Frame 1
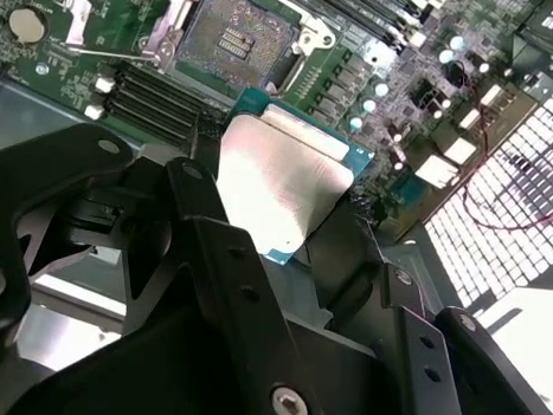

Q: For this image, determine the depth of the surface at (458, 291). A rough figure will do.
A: ~272 mm
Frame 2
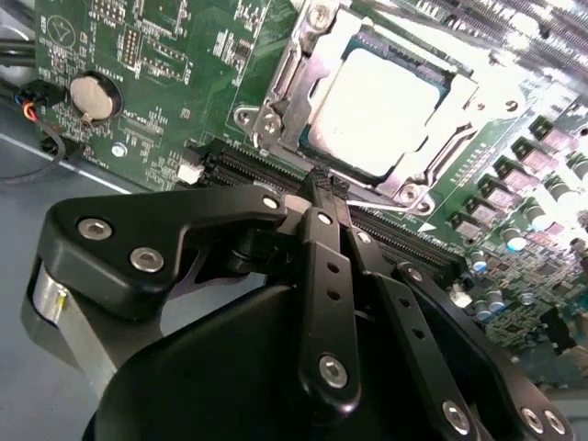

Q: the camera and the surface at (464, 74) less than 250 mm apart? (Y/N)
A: Y
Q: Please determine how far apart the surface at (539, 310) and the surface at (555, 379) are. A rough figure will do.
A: ~38 mm
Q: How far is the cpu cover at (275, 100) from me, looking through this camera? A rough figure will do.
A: ~150 mm
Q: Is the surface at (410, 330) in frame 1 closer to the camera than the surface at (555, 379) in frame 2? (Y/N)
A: Y
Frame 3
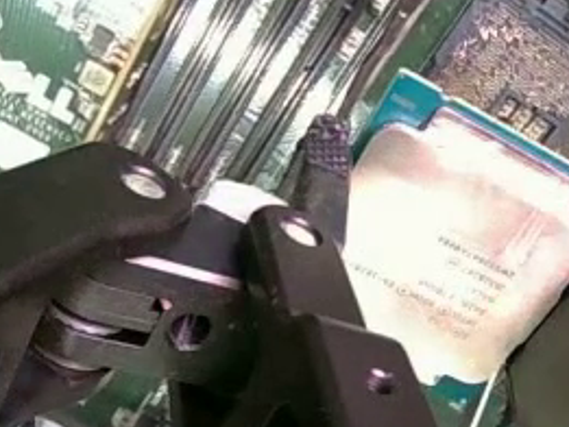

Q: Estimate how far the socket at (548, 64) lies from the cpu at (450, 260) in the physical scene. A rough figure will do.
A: ~66 mm
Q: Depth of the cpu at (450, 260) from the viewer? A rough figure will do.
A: ~144 mm
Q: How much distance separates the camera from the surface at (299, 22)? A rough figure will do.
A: ~190 mm
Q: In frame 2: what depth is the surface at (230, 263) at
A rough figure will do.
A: ~110 mm
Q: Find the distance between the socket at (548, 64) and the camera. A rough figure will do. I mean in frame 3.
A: ~187 mm
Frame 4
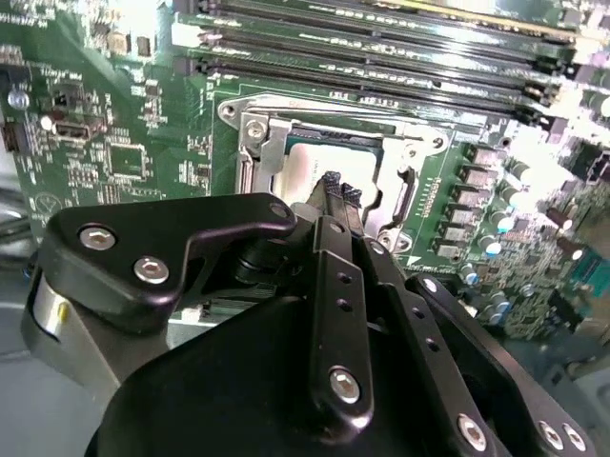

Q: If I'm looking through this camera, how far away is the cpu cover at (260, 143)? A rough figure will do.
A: ~166 mm
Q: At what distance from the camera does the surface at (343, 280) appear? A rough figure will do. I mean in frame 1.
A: ~134 mm
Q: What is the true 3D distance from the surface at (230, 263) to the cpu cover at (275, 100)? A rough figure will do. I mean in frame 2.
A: ~75 mm
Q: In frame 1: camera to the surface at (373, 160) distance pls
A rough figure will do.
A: ~334 mm
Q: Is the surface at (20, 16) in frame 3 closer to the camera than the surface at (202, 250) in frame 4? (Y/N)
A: N
